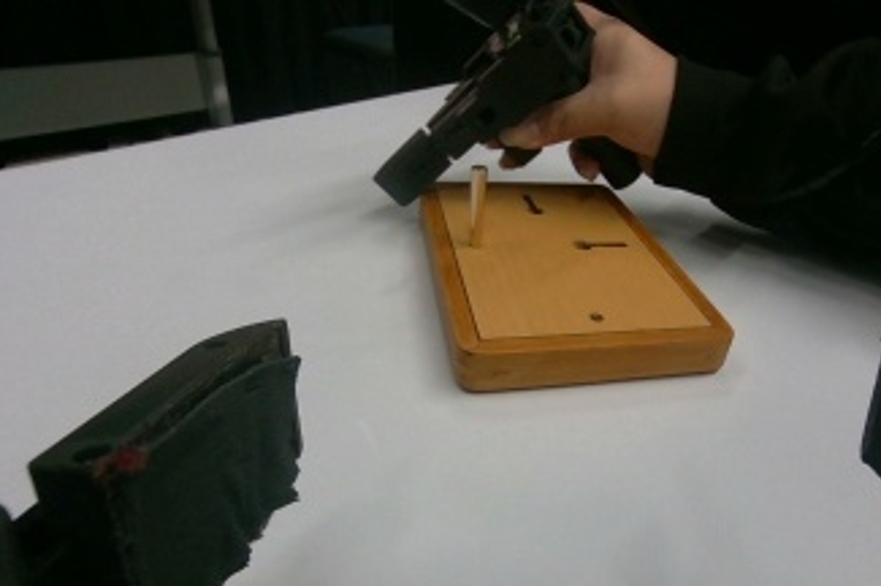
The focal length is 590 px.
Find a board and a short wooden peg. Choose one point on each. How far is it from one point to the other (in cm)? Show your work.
Board: at (576, 288), depth: about 26.8 cm
Short wooden peg: at (478, 204), depth: about 28.6 cm
Difference in the image plane: about 6.2 cm
Depth difference = 28.6 - 26.8 = 1.8 cm
Distance = sqrt(difference in the image plane^2 + depth difference^2) = sqrt(6.2^2 + 1.8^2) = 6.5 cm
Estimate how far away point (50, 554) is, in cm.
5.6
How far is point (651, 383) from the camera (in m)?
0.251
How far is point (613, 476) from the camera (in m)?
0.206
